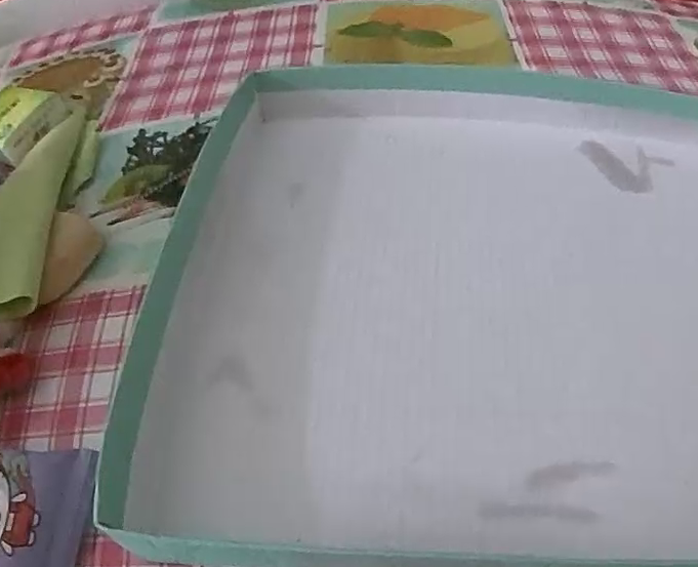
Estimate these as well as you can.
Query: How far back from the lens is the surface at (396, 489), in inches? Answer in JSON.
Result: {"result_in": 7.3}
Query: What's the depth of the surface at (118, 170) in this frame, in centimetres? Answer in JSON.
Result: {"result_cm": 31.3}
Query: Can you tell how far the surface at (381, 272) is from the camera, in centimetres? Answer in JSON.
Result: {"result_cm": 24.2}
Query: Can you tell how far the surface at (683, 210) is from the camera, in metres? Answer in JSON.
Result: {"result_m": 0.257}
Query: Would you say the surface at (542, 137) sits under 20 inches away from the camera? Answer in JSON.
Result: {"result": true}
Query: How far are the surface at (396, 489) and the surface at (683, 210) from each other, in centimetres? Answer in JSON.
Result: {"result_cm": 18.4}
